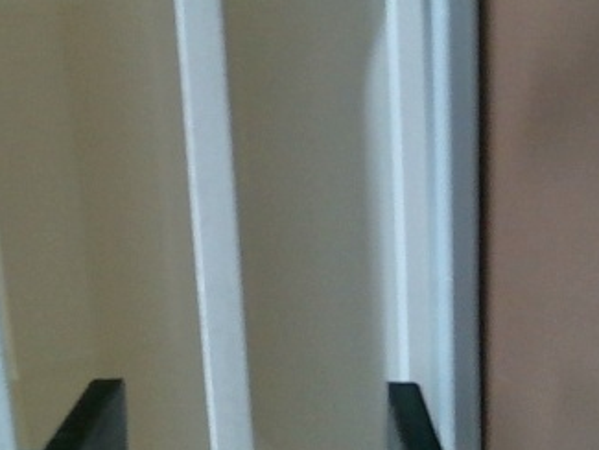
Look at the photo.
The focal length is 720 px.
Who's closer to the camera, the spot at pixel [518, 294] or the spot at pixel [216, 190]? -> the spot at pixel [216, 190]
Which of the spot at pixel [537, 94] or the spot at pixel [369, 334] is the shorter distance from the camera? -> the spot at pixel [537, 94]
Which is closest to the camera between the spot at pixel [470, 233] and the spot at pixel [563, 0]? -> the spot at pixel [563, 0]
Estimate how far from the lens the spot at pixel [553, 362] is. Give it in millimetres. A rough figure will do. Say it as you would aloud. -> two hundred seventeen millimetres
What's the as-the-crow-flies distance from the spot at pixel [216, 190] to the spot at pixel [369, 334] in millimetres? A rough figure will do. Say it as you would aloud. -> ninety-four millimetres
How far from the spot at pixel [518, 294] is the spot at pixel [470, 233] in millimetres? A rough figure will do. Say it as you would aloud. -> twenty-four millimetres
